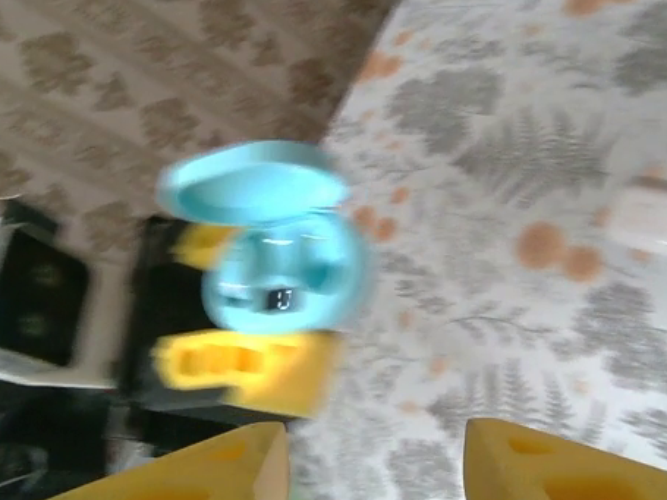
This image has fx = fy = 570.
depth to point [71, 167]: 65.9 cm
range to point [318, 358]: 19.2 cm
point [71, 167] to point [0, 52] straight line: 13.5 cm
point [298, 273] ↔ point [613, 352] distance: 28.6 cm
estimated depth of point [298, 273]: 18.6 cm
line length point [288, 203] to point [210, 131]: 57.2 cm
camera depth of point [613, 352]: 38.0 cm
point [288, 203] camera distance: 18.9 cm
